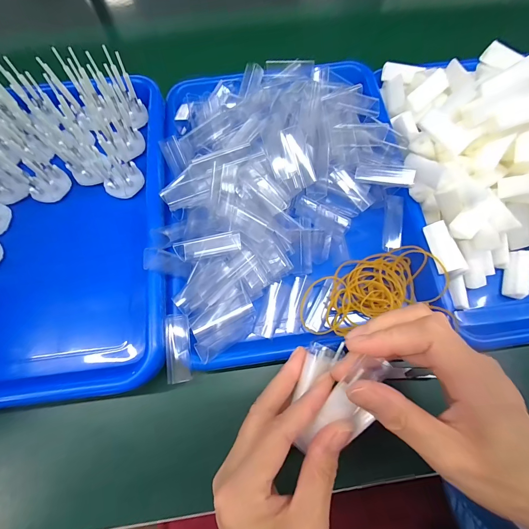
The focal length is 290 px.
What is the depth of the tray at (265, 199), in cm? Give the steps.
Endpoints: (287, 65), (287, 355)
Physical size: about 29.1 cm
Size in pixels = 355 - 65 = 290 px
Distance from the camera = focal length * physical size / size in pixels = 290 * 29.1 / 290 = 29.1 cm
